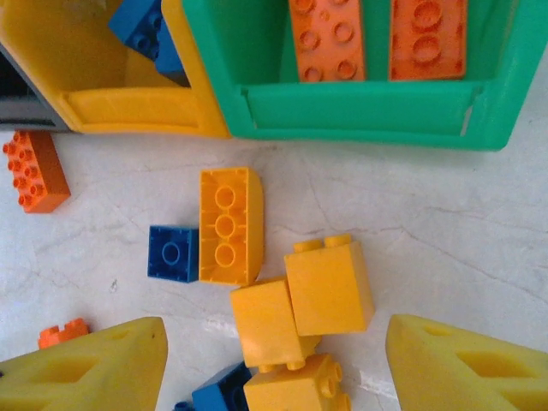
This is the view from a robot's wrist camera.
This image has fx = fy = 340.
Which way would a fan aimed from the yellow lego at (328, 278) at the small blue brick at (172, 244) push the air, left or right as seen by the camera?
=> left
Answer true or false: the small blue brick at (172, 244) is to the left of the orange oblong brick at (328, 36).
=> true
